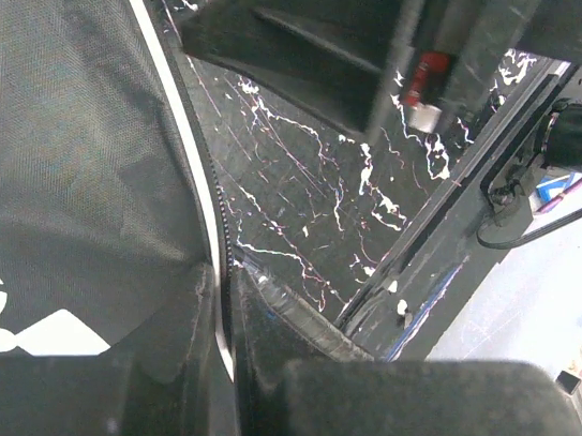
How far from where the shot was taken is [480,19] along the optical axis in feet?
0.38

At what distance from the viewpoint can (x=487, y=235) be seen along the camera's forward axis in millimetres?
486

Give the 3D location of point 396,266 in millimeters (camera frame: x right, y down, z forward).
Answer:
(88, 41, 414)

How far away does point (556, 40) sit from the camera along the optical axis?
12.6cm

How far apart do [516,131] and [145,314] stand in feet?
1.24

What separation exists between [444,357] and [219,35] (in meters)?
0.46

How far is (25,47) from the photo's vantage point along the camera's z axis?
0.18 m

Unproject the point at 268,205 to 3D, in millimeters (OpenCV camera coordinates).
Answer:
(-15, -8, 301)

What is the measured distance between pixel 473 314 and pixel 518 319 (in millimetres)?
118

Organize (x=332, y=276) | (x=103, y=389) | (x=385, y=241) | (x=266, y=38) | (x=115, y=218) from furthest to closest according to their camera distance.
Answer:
(x=385, y=241) > (x=332, y=276) > (x=115, y=218) > (x=266, y=38) > (x=103, y=389)

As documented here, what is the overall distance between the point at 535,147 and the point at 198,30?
0.41 metres

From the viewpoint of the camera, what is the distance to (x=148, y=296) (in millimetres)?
259

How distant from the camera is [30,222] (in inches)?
8.00

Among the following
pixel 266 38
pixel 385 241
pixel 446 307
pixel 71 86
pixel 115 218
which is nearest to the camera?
pixel 266 38

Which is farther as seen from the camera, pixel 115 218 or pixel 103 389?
pixel 115 218

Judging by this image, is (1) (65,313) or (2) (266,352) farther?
(1) (65,313)

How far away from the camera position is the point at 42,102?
193 millimetres

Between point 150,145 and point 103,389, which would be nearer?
point 103,389

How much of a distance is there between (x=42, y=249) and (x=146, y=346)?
163 mm

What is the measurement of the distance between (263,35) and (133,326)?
7.20 inches

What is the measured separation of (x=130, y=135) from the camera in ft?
0.73

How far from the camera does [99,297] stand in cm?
23.9

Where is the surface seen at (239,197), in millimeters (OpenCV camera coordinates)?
(-32, -12, 284)
